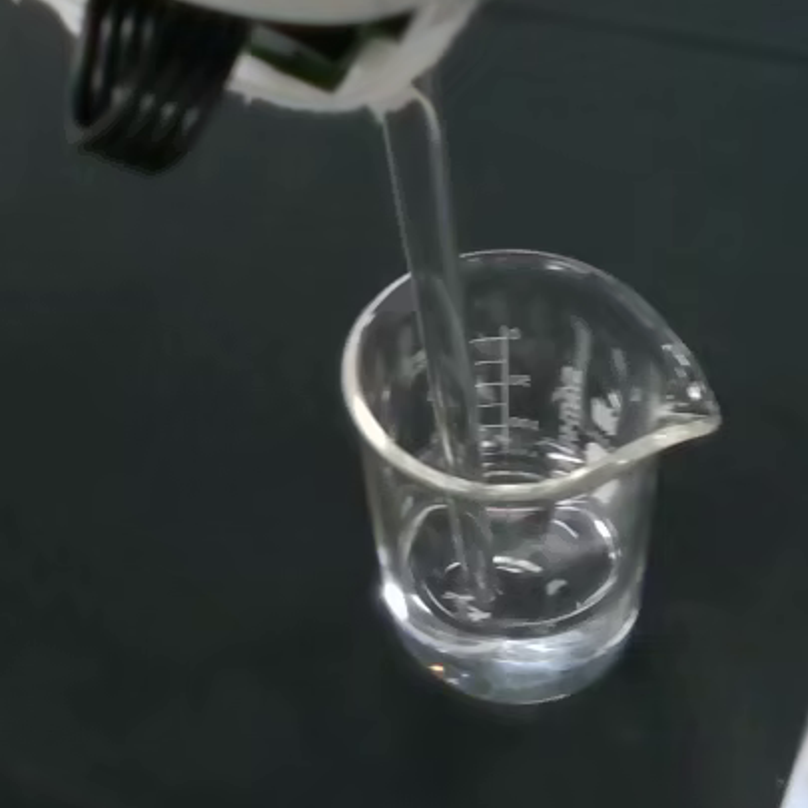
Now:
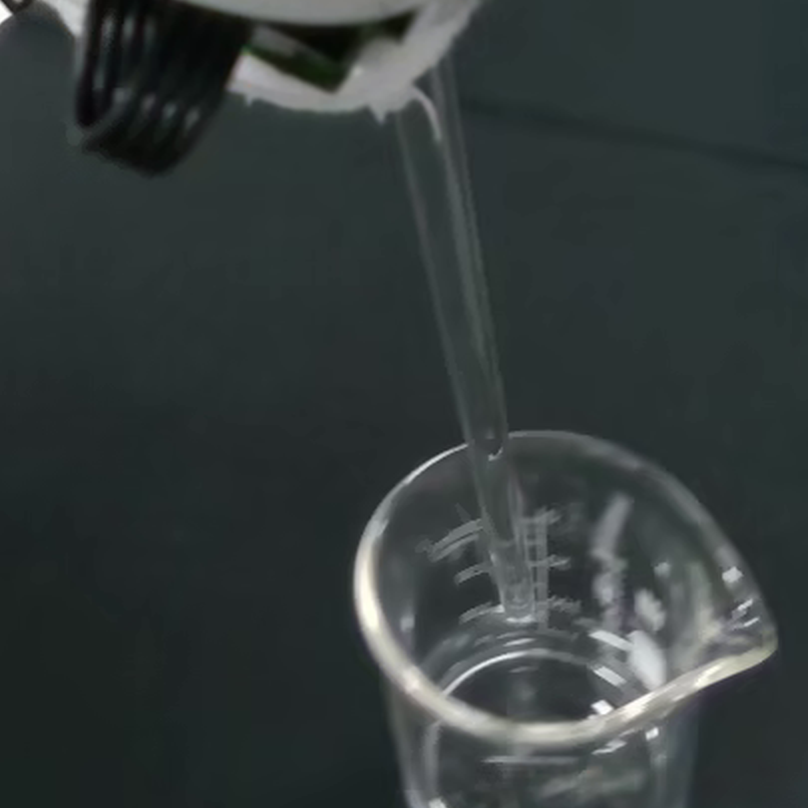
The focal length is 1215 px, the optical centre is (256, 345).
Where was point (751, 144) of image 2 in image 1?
[692, 31]
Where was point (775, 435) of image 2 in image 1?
[713, 289]
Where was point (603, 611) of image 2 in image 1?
[560, 427]
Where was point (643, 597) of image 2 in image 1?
[598, 405]
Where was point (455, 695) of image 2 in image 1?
[424, 511]
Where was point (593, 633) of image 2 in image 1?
[551, 453]
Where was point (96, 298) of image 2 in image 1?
[68, 181]
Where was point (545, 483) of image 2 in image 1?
[510, 300]
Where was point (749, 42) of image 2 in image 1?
out of view
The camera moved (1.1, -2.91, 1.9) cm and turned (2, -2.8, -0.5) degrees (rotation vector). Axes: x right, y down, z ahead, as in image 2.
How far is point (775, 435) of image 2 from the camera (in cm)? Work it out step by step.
In image 1: (713, 289)
Lens distortion: small
Corrected for the turn = (713, 289) rotated by (-2, 2.8, 0.5) degrees = (782, 335)
Shift in y = 335 - 435 = -100 px
Pixels from centre = 335 - 345 = -10 px
Depth = (focal length * move down - pixels from centre * move ahead) / shift = (1215 * (-2.91) - (-10) * 1.9) / (-100) = (-3535.65 - (-19)) / (-100) = -3516.65 / (-100) = 35.2 cm
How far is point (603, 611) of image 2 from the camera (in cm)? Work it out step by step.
In image 1: (560, 427)
Lens distortion: small
Corrected for the turn = (560, 427) rotated by (-2, 2.8, 0.5) degrees = (624, 474)
Shift in y = 474 - 611 = -137 px
Pixels from centre = 474 - 345 = 129 px
Depth = (focal length * move down - pixels from centre * move ahead) / shift = (1215 * (-2.91) - 129 * 1.9) / (-137) = (-3535.65 - 245.1) / (-137) = -3780.75 / (-137) = 27.6 cm
